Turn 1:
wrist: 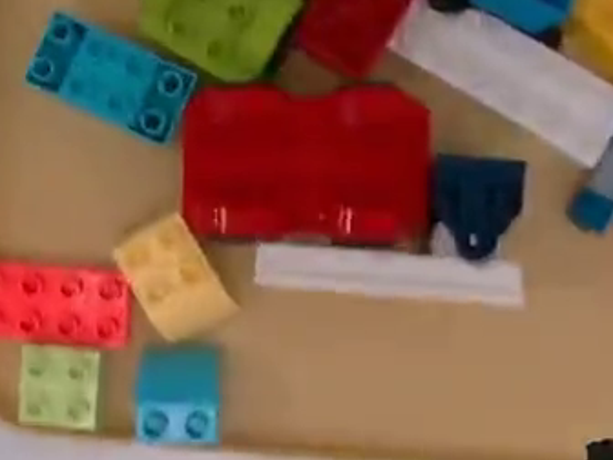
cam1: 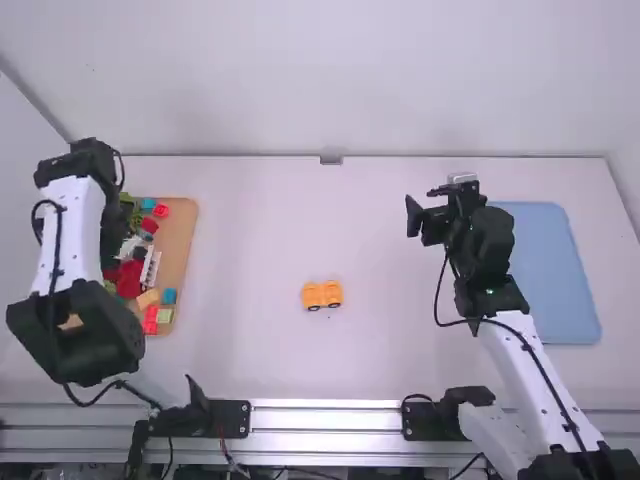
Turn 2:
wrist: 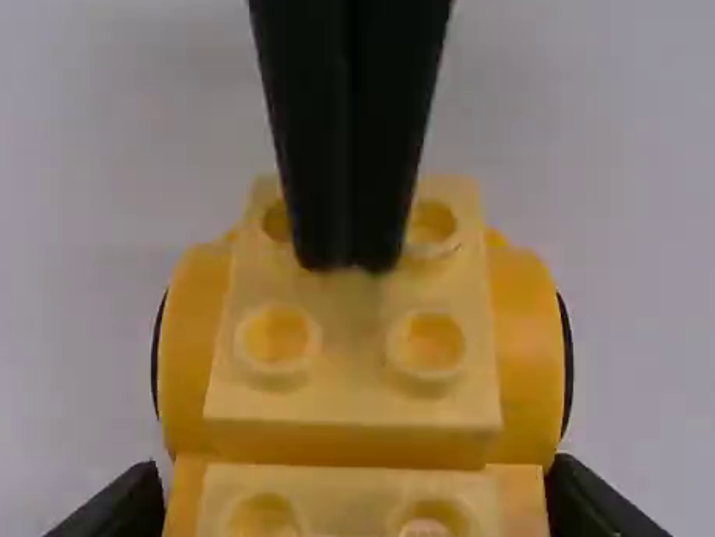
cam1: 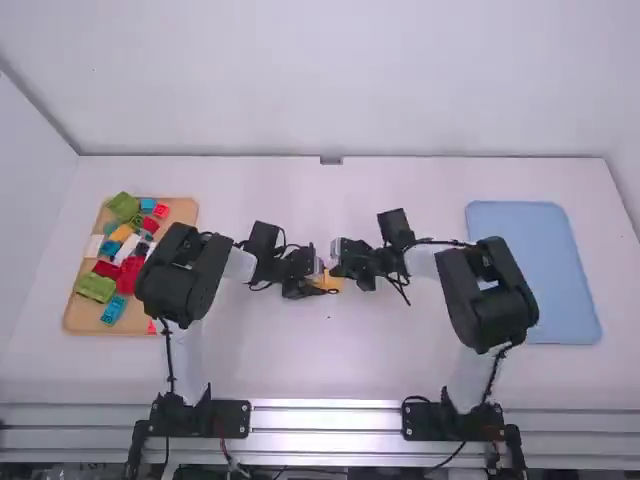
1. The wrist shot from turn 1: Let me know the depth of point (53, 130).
29.4 cm
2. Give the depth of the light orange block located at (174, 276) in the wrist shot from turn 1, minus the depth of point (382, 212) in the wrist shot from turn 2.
22.1 cm
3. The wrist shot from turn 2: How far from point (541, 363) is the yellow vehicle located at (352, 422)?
3.0 cm
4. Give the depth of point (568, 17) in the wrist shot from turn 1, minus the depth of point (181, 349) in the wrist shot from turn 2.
19.3 cm
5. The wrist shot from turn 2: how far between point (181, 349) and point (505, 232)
7.8 cm
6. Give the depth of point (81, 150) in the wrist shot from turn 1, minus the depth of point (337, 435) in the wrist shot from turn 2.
23.1 cm
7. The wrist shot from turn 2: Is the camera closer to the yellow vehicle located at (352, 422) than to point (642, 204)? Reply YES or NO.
YES
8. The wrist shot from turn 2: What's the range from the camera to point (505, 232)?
13.2 cm
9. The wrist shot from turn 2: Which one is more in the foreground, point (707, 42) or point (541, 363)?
point (541, 363)
